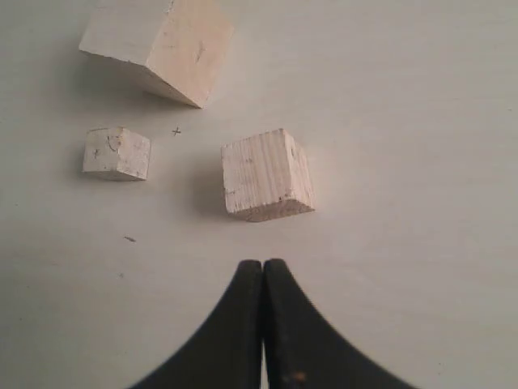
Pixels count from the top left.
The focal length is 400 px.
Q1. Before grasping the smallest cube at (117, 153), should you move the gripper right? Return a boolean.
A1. False

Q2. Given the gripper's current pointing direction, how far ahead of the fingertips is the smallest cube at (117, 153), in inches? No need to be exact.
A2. 9

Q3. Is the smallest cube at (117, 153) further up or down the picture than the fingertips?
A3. Up

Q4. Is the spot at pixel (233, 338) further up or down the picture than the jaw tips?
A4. Down

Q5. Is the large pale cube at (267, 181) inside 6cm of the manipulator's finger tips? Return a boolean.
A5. False

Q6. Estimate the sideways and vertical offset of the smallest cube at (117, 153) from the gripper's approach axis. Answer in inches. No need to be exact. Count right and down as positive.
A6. [-5, 1]

